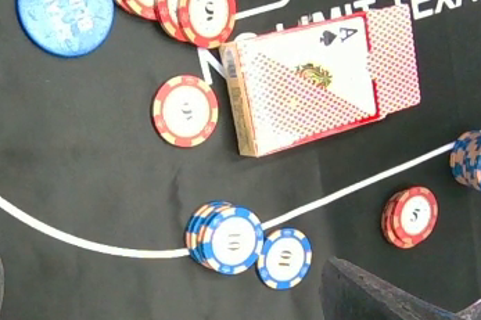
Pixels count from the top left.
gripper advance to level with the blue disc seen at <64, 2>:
17.0 cm.
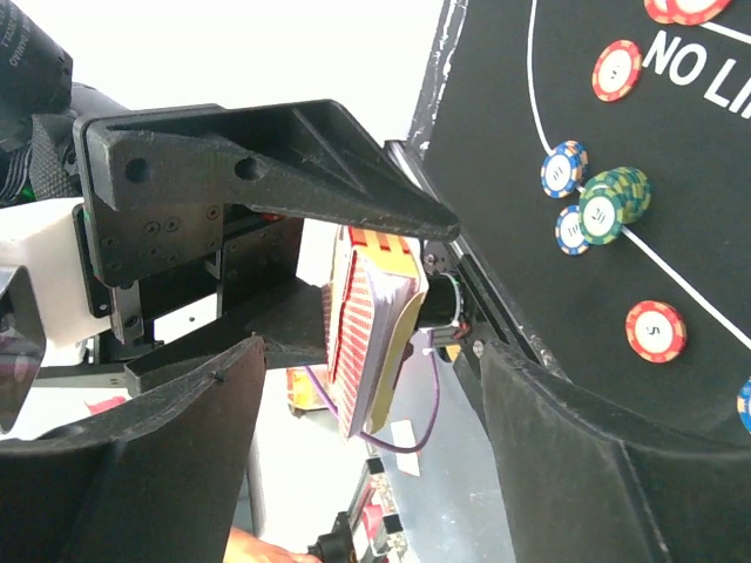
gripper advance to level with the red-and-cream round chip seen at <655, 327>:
9.2 cm.
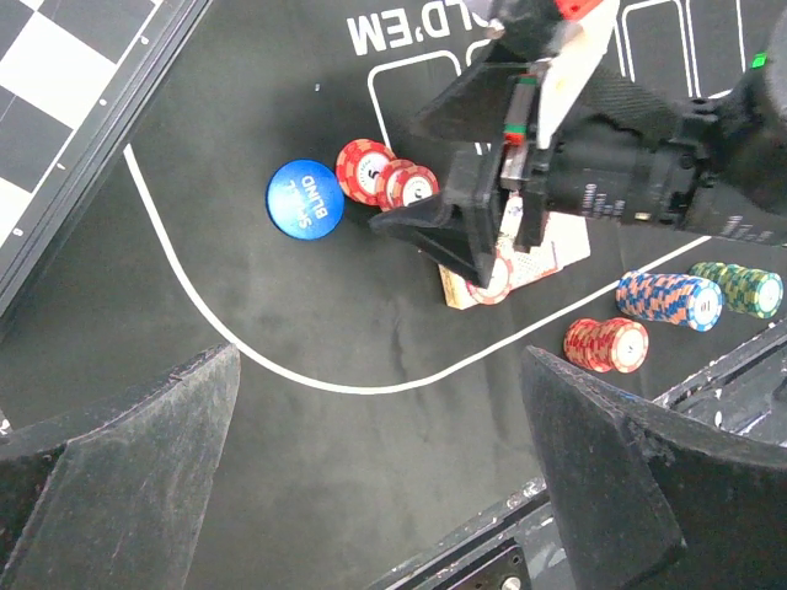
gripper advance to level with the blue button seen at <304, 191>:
16.2 cm.
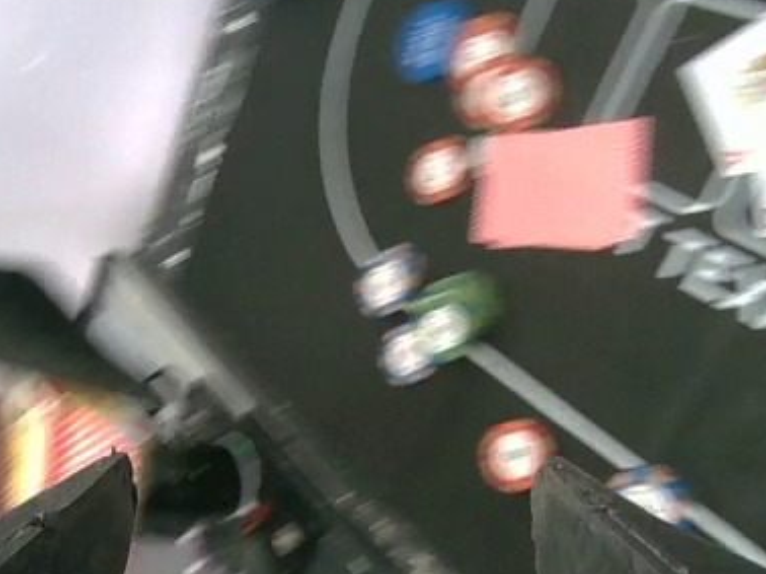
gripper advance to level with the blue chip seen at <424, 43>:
40.3 cm.
